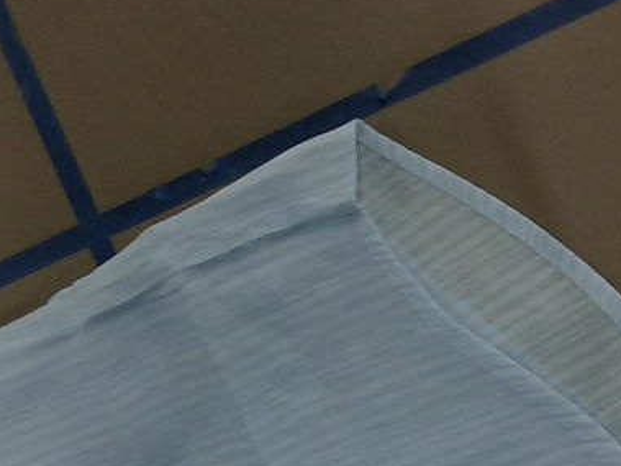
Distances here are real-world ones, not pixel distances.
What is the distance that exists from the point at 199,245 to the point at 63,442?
9.8 centimetres

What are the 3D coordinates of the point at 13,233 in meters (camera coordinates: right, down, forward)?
(-0.119, 0.000, 0.305)

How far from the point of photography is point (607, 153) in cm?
26.1

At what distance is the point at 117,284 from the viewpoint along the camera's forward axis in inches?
11.51

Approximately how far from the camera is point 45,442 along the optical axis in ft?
0.99

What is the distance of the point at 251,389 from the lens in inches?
11.14

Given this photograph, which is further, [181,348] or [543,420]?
[181,348]

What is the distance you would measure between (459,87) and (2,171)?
181 millimetres

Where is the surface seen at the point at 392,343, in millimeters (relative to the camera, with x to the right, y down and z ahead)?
(30, 40, 273)

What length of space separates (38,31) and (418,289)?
179mm

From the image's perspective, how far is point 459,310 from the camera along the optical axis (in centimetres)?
27.1

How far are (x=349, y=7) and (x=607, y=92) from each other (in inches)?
3.73

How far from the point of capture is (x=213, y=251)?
0.28 m

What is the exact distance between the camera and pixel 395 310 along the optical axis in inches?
10.74

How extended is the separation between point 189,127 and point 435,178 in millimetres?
95

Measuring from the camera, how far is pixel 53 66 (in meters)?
0.30

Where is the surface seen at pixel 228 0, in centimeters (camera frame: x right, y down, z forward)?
(-3.1, -8.6, 28.6)

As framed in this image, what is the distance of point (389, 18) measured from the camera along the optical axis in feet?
0.90
